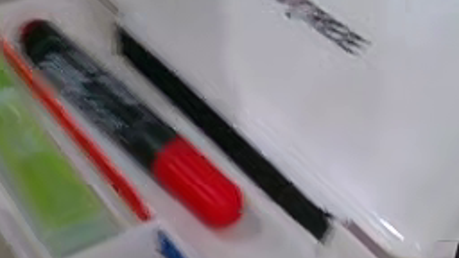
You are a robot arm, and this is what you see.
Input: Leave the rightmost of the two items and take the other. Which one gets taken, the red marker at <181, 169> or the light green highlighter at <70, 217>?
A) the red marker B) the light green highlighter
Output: B
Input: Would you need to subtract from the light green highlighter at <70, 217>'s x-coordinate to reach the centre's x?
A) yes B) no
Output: B
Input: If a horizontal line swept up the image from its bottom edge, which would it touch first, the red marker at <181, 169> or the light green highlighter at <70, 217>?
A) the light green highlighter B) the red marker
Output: A
